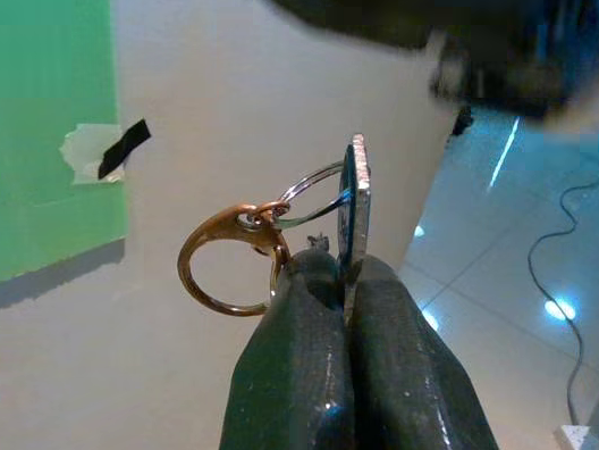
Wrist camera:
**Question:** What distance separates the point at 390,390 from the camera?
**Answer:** Around 6.1 cm.

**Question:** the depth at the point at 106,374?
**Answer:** Around 45.9 cm.

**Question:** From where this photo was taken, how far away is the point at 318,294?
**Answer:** Around 7.5 cm.

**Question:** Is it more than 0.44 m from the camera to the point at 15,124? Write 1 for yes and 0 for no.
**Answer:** 0

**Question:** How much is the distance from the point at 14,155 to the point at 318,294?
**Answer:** Around 29.1 cm.

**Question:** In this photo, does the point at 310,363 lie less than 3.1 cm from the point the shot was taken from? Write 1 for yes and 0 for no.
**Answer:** 0

